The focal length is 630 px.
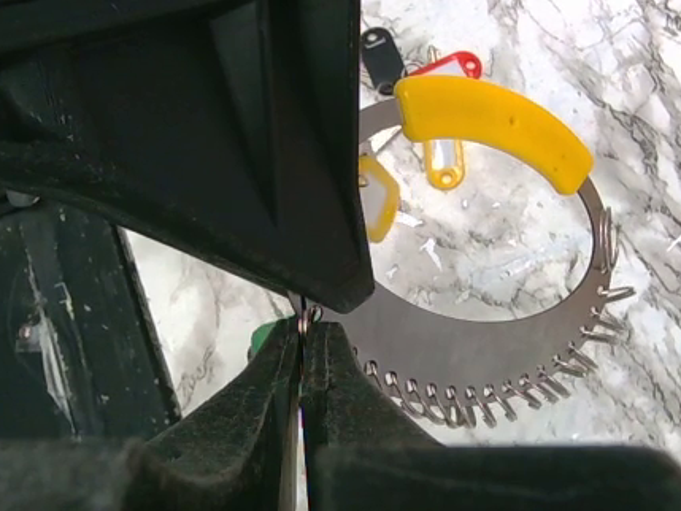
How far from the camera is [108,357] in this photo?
1.283ft

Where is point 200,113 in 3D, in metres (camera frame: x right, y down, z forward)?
(-0.026, -0.027, 0.117)

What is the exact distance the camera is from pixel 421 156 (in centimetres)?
36.9

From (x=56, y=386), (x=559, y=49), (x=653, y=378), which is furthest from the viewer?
(x=56, y=386)

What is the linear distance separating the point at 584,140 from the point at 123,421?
31.8 cm

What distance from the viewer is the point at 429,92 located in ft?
0.534

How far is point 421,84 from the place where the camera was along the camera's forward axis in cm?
16.1

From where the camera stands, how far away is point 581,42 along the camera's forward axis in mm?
360

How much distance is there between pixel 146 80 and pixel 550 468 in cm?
9.6

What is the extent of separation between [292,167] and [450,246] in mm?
232

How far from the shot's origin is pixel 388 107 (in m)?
0.160

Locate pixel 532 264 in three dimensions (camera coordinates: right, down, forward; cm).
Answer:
(10.5, 0.5, 34.3)

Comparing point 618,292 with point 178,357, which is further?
point 178,357

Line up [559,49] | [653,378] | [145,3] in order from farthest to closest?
[559,49]
[653,378]
[145,3]

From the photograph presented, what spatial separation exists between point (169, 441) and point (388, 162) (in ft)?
1.019

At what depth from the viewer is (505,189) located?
354 mm

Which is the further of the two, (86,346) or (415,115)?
(86,346)

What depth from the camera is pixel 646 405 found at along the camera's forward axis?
31.7cm

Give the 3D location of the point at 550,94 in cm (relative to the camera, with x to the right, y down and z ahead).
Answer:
(12.0, -9.3, 35.9)

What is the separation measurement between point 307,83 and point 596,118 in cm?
26.6

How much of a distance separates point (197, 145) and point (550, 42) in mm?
308

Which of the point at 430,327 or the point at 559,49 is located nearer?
the point at 430,327

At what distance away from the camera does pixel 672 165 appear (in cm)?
33.6
